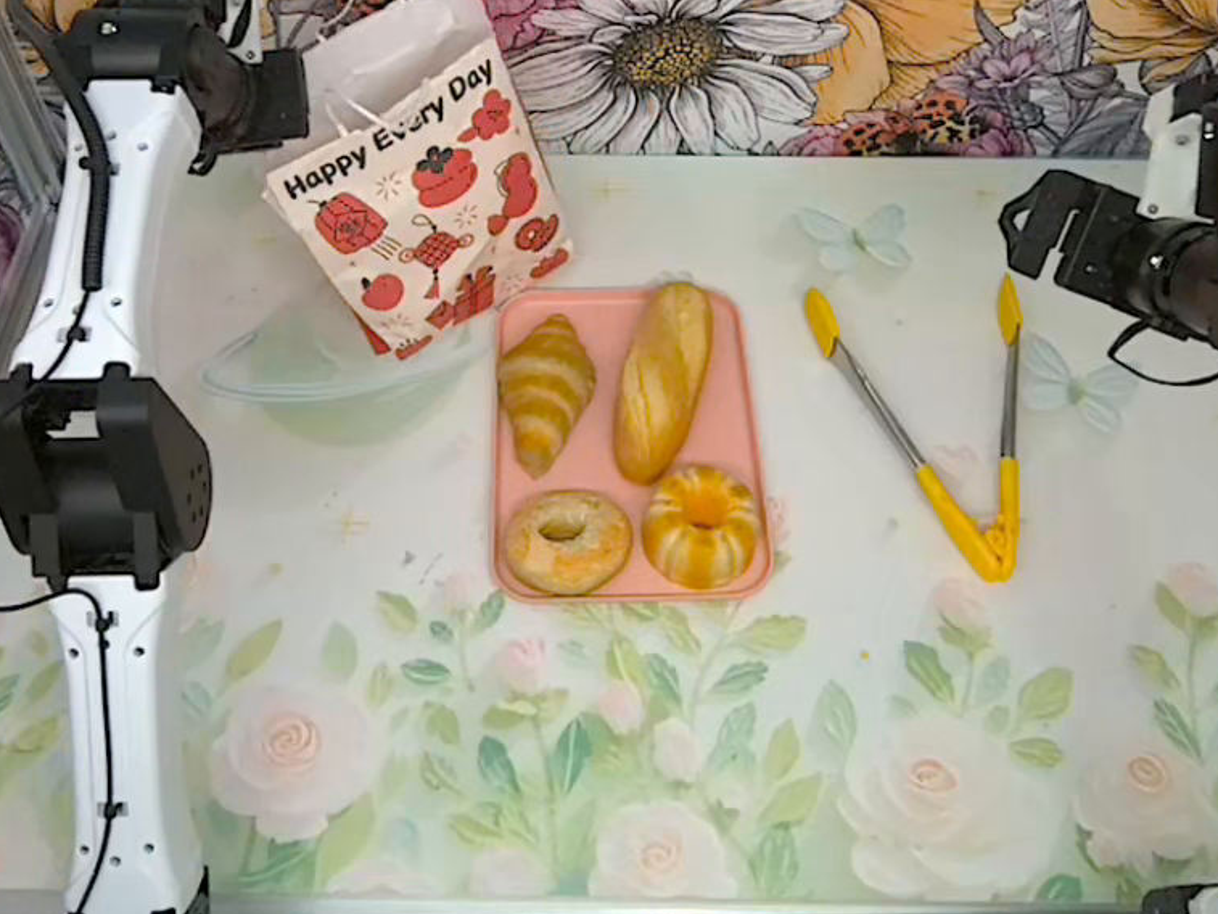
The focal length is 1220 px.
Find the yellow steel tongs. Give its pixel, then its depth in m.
(996, 547), 0.945 m
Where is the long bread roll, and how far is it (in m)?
(670, 346), 1.043 m
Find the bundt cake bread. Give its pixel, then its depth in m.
(702, 525), 0.944 m
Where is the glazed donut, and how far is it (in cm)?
(557, 543), 93.4 cm
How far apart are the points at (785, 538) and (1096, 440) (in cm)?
29.0
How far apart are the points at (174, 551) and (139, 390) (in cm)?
10.3
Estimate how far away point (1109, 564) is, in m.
0.947
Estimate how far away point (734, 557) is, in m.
0.929
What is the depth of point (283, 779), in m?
0.857
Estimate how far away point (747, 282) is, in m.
1.139
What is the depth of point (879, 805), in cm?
84.8
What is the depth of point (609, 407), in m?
1.033
